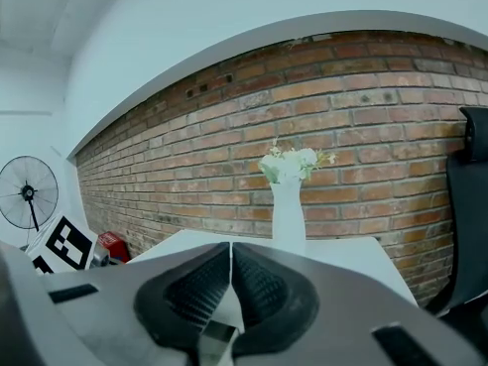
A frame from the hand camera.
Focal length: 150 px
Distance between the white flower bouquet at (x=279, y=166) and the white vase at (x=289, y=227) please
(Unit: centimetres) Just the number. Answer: 15.9
